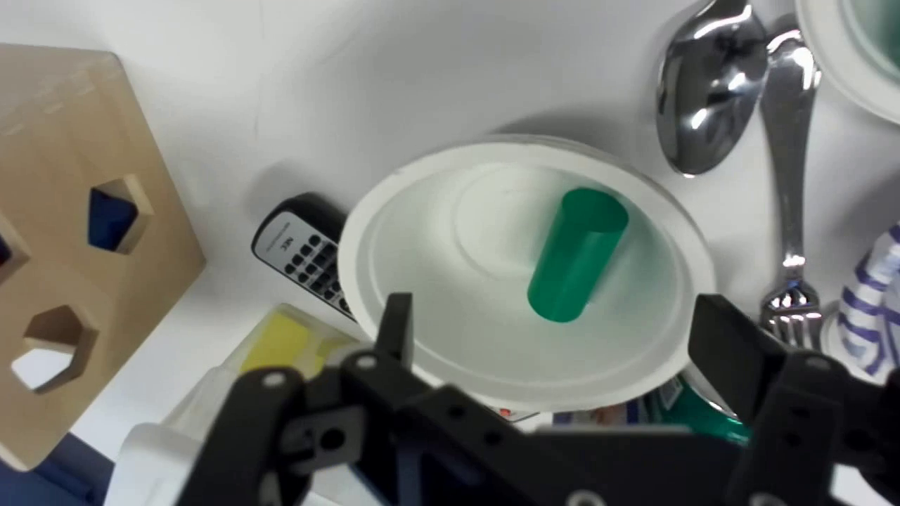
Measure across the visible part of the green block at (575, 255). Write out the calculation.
Real span ≈ 3.0 cm
Endpoints: (544, 243), (606, 267)
Span in pixels = √((606 - 544)² + (267 - 243)²) = 66 px
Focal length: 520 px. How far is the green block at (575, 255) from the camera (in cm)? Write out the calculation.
Depth = focal length × real span / span in pixels = 520 × 3.0 / 66 = 23.6 cm
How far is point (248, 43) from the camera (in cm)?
22.9
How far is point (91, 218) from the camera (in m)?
0.260
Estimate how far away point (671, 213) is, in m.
0.177
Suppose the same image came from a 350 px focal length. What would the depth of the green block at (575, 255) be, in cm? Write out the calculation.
Depth = focal length × real span / span in pixels = 350 × 3.0 / 66 = 15.9 cm
